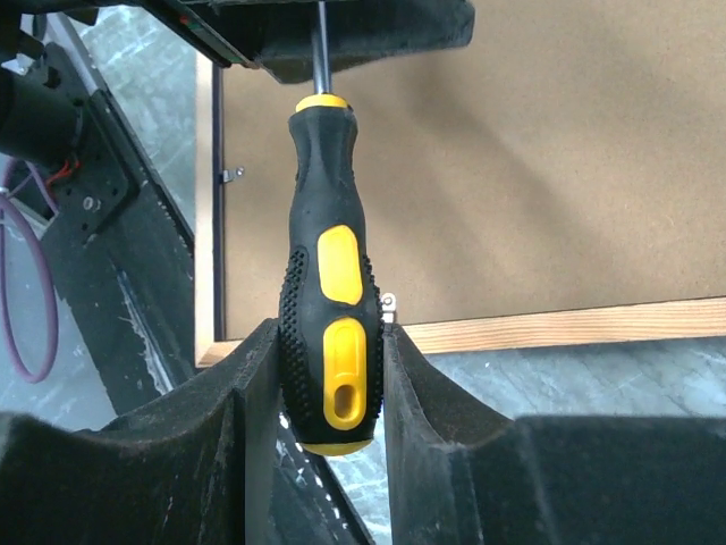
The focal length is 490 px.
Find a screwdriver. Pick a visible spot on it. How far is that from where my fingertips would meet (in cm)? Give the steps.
Where the fingertips would meet: pixel (333, 332), depth: about 14.9 cm
Screwdriver: pixel (331, 312), depth: about 12.8 cm
Ahead = object depth - fingertip depth = 12.8 - 14.9 = -2.1 cm
Right of the fingertips: about 0.0 cm
Down from the fingertips: about -0.8 cm
Distance = sqrt(ahead^2 + right^2 + down^2) = sqrt((-2.1)^2 + 0.0^2 + (-0.8)^2) = 2.2 cm
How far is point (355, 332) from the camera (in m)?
0.13
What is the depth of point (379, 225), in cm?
27.4
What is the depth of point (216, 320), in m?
0.31
